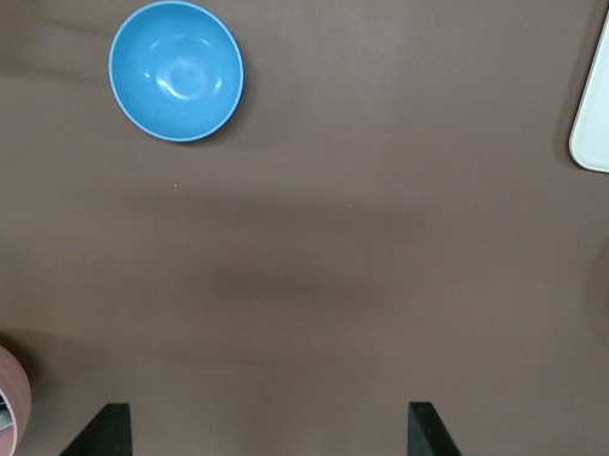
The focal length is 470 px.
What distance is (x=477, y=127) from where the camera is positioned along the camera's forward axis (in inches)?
20.94

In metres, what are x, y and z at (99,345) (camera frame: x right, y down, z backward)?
(-0.263, 0.151, -0.596)

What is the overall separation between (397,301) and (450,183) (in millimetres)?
158

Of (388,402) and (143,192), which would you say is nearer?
(143,192)

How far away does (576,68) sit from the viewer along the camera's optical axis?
0.52 meters

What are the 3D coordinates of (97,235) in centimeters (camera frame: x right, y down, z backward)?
(-24.9, 0.9, -55.9)

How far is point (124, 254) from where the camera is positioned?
56.5 centimetres

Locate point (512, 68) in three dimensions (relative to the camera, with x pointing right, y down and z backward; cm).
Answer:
(22.8, -17.5, -51.6)

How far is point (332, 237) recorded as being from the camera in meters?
0.56

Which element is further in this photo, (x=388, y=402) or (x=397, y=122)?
(x=388, y=402)

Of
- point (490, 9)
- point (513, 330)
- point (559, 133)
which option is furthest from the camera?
point (513, 330)

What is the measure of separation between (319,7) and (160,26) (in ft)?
0.54

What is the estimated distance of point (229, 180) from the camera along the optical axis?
54.4 centimetres

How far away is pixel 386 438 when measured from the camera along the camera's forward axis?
25.06 inches

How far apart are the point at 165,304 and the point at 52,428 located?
0.25 meters

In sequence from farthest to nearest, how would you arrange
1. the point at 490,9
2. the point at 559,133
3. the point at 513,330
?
the point at 513,330, the point at 559,133, the point at 490,9

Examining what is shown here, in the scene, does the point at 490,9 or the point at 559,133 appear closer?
the point at 490,9

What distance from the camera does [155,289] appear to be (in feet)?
1.89

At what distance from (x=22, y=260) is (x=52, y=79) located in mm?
221

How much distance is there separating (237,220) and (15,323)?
1.046 feet

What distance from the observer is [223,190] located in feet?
1.79

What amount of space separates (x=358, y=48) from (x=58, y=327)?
49.7cm

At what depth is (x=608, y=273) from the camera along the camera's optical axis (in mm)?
579
